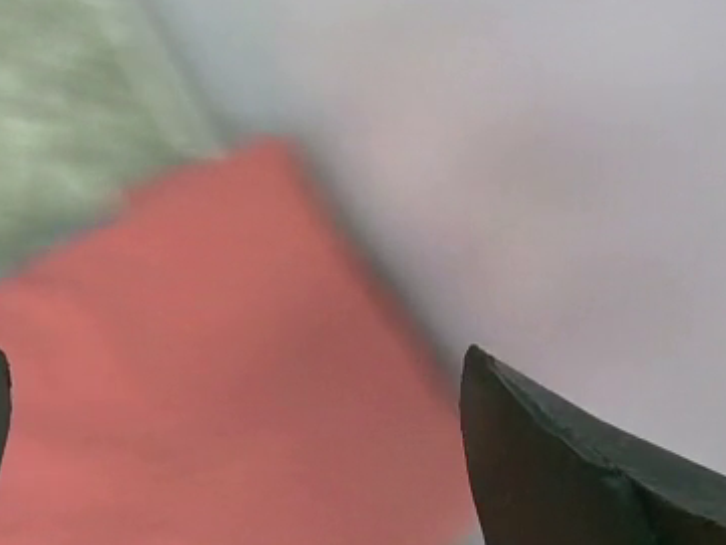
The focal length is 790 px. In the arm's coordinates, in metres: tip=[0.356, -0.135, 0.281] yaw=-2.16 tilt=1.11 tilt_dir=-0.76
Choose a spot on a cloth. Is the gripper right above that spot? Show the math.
Cloth: at (232, 473)
Where the gripper would land: (94, 407)
Gap right in the picture: about 0.062 m
Gap up in the picture: about -0.028 m
Picture right, in the arm's axes = (cos(yaw), sin(yaw)) = (cos(-2.16), sin(-2.16)) = (-0.556, -0.831)
Picture up, in the arm's axes = (-sin(yaw), cos(yaw)) = (0.831, -0.556)
Move = gap right * picture right + gap up * picture up = 0.062 * (-0.556, -0.831) + (-0.028) * (0.831, -0.556) = (-0.058, -0.036) m
New position = tip + move = (0.356, -0.135) + (-0.058, -0.036) = (0.298, -0.171) m
Length of the move = sqrt((-0.058)^2 + (-0.036)^2) = 0.068 m
Lined up (within 0.02 m)? 0.068 >= 0.02, so no
